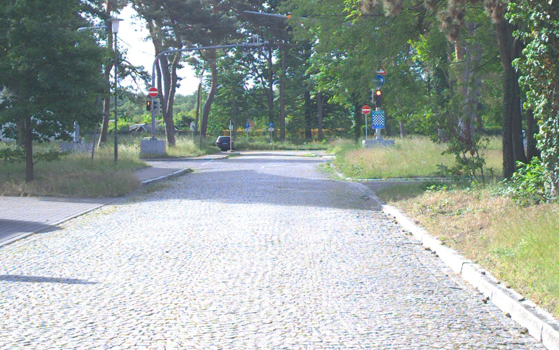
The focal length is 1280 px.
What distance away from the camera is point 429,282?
43.6 ft

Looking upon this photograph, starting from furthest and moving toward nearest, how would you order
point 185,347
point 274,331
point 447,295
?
1. point 447,295
2. point 274,331
3. point 185,347

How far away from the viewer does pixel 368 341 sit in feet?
31.0

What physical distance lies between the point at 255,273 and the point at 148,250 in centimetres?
326

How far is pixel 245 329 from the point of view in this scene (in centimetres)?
985

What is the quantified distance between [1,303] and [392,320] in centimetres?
364

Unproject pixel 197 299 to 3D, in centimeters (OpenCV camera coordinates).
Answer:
(-74, 112, 1159)

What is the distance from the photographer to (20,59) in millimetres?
35784

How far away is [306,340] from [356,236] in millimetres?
9317

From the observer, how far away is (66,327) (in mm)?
10029

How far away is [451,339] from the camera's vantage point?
31.6ft

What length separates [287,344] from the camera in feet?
30.5

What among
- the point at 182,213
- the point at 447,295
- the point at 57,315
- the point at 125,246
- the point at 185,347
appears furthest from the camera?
the point at 182,213

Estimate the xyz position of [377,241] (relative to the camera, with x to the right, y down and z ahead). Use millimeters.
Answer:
(1378, 932, 17936)

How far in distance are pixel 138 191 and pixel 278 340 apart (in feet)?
77.5

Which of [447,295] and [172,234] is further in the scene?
[172,234]

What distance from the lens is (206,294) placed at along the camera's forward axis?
11.9 meters

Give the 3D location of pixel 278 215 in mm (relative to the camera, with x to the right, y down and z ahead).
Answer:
(-14, 734, 23036)

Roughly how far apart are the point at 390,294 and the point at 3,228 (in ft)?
35.1

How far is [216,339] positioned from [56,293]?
3.32 m

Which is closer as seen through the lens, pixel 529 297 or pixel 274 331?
pixel 274 331

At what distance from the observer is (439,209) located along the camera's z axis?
21404 mm

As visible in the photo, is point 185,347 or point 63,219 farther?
point 63,219
